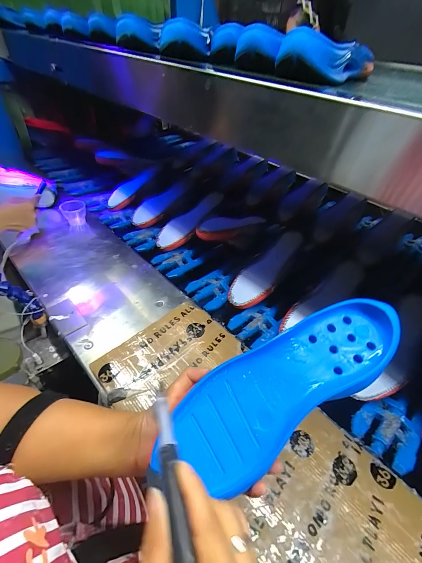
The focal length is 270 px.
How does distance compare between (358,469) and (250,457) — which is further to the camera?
(358,469)

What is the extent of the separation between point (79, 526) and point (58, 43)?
858mm

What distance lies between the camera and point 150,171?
937mm

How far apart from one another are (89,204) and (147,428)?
31.97 inches

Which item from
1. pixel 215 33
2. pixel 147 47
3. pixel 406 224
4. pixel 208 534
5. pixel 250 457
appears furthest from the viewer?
pixel 406 224

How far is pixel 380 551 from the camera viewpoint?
0.309 metres

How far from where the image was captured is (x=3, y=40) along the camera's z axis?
77.3 centimetres

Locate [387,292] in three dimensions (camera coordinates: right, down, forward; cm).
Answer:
(45.3, 2.7, 69.3)

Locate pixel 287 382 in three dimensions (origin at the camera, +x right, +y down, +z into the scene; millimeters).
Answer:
(78, 102, 273)

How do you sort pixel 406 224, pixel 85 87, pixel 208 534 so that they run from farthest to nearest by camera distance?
pixel 406 224 → pixel 85 87 → pixel 208 534

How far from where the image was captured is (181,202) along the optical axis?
0.851 metres

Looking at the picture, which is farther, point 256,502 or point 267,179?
point 267,179

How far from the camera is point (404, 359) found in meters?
0.486

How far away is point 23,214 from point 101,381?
18.47 inches

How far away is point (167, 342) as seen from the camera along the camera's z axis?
49.2cm

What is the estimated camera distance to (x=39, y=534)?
0.177 m

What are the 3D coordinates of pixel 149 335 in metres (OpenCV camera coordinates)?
(-0.114, 0.101, 0.500)

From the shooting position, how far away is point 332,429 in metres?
0.402

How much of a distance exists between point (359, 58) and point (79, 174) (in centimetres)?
96.3

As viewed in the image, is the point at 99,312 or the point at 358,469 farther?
the point at 99,312

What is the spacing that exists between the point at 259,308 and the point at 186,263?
0.778ft

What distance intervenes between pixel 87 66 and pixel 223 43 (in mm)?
296

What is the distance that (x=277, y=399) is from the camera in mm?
269
